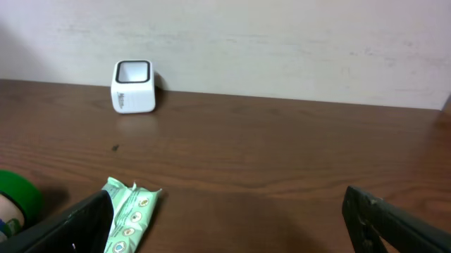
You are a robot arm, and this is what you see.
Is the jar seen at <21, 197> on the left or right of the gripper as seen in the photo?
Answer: Left.
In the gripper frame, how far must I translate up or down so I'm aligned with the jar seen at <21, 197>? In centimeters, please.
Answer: 9.7 cm down.
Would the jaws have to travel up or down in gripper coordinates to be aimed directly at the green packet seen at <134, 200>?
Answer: Down.
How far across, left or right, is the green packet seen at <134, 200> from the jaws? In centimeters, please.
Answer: 10.6 cm to the left.
